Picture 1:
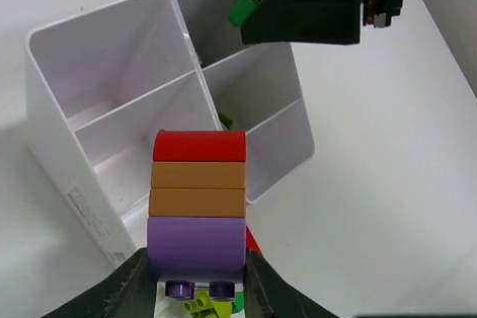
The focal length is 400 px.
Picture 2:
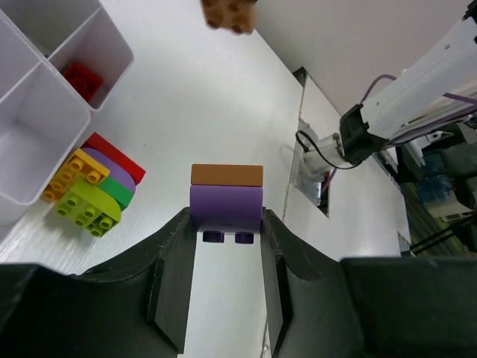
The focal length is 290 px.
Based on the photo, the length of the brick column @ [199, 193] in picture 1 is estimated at 5 centimeters.
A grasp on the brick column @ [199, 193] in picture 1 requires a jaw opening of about 3 centimeters.
